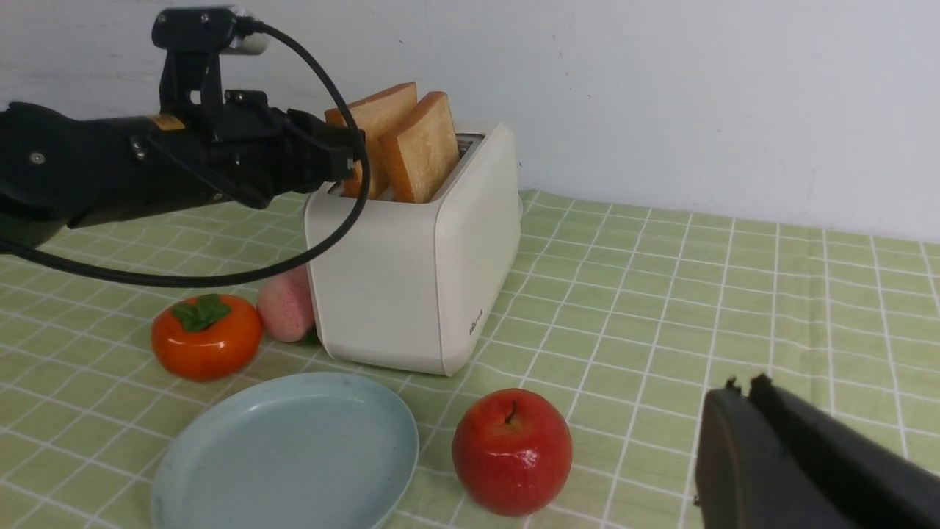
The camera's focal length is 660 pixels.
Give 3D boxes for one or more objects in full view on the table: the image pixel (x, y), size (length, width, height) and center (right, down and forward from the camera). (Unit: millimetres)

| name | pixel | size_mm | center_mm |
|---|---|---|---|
| red apple | [512, 450] | [75, 56, 74] | [29, 134, 440] |

